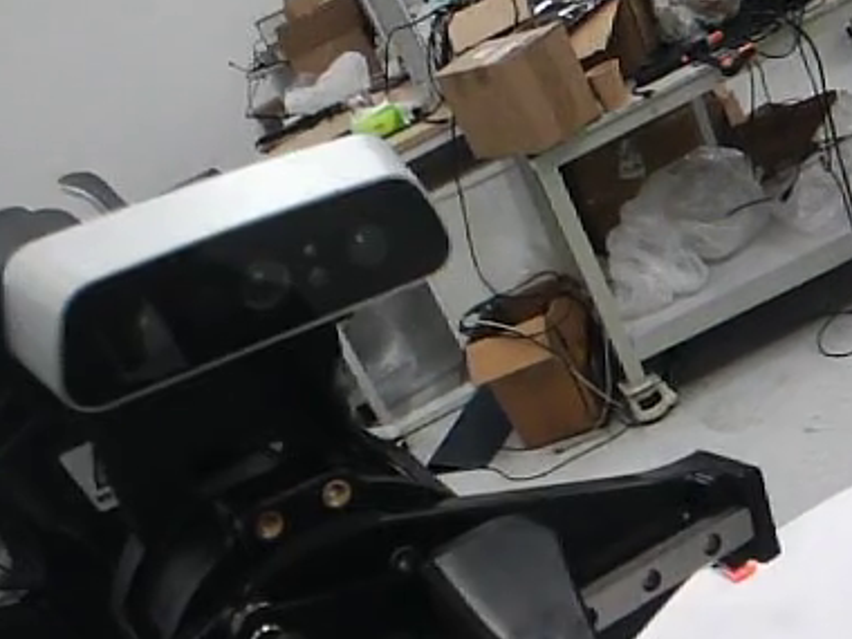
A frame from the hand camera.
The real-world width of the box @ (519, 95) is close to 0.9 feet.
